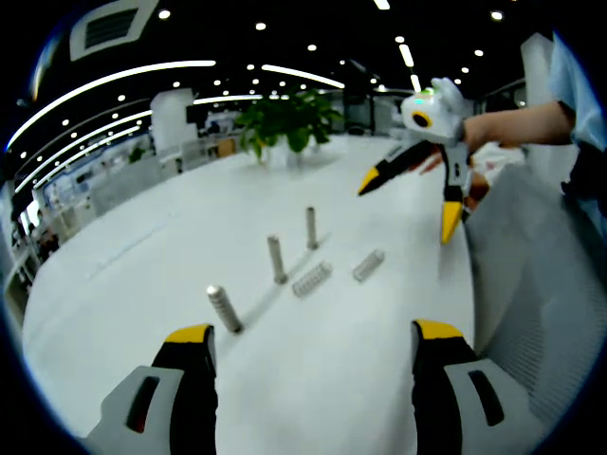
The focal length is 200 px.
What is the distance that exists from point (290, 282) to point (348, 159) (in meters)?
0.656

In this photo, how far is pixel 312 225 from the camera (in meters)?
0.259

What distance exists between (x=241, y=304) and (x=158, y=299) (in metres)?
0.123

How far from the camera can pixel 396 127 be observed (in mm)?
4356

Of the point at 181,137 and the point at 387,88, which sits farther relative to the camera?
the point at 387,88

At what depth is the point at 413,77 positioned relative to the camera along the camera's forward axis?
368.6cm

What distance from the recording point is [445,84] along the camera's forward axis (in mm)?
148

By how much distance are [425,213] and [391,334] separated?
10.74 inches

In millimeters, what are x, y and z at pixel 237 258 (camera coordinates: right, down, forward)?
(-101, 36, 268)

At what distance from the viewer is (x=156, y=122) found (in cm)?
317.5

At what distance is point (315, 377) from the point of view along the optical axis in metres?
0.129

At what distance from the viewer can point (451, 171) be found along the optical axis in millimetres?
189

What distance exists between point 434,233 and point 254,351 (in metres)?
0.305

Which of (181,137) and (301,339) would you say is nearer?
(301,339)

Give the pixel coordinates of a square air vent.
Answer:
[108,27]

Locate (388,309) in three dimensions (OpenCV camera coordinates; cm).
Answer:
(7.8, 7.7, 18.0)

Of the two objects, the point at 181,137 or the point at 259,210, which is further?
the point at 181,137

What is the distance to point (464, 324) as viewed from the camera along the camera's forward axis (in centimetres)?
14.4
